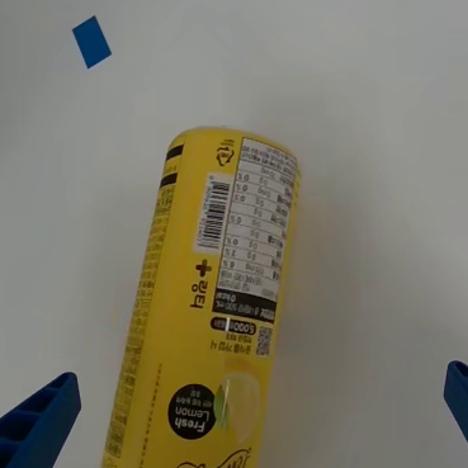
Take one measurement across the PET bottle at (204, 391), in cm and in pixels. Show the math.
True size ≈ 6.1 cm
Endpoints: (119, 375), (266, 403)
Size in the image = sqrt((266 - 119)^2 + (403 - 375)^2) = 150 px
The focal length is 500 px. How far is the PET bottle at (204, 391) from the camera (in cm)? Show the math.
Depth = focal length * true size / size in the image = 500 * 6.1 / 150 = 20.3 cm
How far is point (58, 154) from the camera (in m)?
0.309
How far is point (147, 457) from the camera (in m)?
0.181
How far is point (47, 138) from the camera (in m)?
0.315
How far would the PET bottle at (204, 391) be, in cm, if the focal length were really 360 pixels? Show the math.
Depth = focal length * true size / size in the image = 360 * 6.1 / 150 = 14.6 cm
